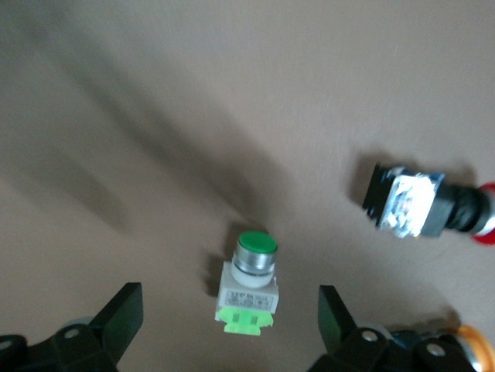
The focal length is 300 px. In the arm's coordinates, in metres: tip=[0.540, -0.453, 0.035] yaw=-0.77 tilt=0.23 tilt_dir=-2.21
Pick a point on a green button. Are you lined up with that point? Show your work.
Green button: at (249, 291)
Going straight down, the gripper lands at: (232, 277)
Gap right in the picture ≈ 0.010 m
Gap up in the picture ≈ -0.008 m
Picture right, in the arm's axes = (cos(yaw), sin(yaw)) = (cos(-0.77), sin(-0.77)) = (0.718, -0.696)
Picture up, in the arm's axes = (-sin(yaw), cos(yaw)) = (0.696, 0.718)
Move = gap right * picture right + gap up * picture up = 0.010 * (0.718, -0.696) + (-0.008) * (0.696, 0.718) = (0.002, -0.013) m
New position = tip + move = (0.540, -0.453) + (0.002, -0.013) = (0.542, -0.466) m
Distance to move = sqrt(0.002^2 + (-0.013)^2) = 0.013 m
Lined up (within 0.02 m)? 0.013 < 0.02, so yes
